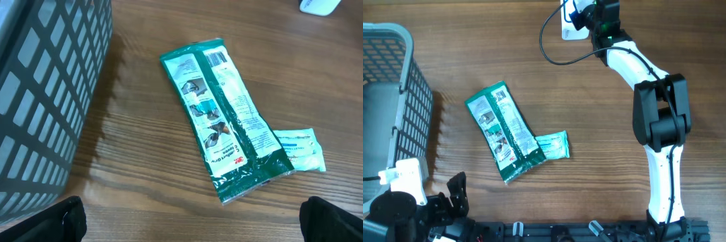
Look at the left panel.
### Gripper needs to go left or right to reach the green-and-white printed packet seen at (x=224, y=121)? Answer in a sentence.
The green-and-white printed packet seen at (x=224, y=121) is positioned to the gripper's right.

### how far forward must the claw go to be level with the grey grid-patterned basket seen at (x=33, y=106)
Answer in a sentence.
Projected onto the approach axis, the distance from the fingertips to the grey grid-patterned basket seen at (x=33, y=106) comes to 11.2 centimeters.

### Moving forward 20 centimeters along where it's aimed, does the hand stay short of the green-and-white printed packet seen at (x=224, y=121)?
Yes.

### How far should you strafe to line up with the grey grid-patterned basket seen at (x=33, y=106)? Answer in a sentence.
I need to move sideways to line up with the grey grid-patterned basket seen at (x=33, y=106), and the move is 14.0 centimeters left.

